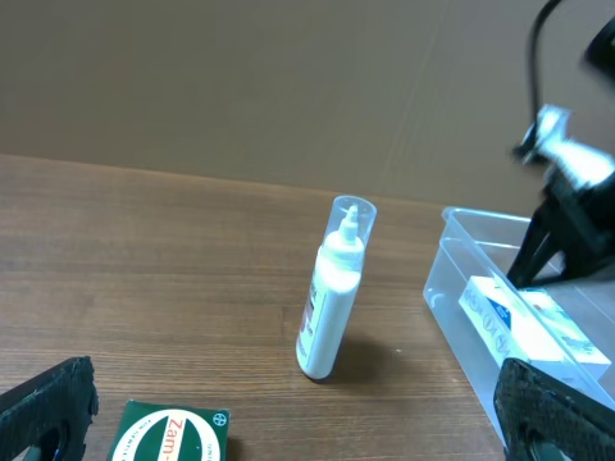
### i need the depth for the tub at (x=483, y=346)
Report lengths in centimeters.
32.4 centimeters

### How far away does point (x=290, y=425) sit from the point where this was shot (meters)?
0.277 meters

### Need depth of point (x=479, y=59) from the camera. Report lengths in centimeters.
56.7 centimeters

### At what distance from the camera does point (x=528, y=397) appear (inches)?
3.3 inches

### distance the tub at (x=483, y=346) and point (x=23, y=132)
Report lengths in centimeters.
57.5 centimeters

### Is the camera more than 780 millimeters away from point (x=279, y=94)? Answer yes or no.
no

